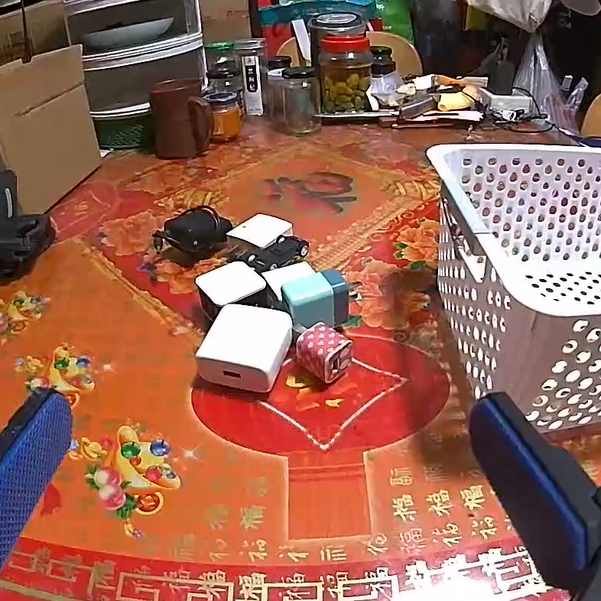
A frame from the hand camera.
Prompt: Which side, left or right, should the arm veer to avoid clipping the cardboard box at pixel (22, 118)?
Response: right

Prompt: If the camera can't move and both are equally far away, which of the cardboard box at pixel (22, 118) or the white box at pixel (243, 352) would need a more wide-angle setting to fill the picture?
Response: the cardboard box

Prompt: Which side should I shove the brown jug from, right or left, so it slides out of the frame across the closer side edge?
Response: right

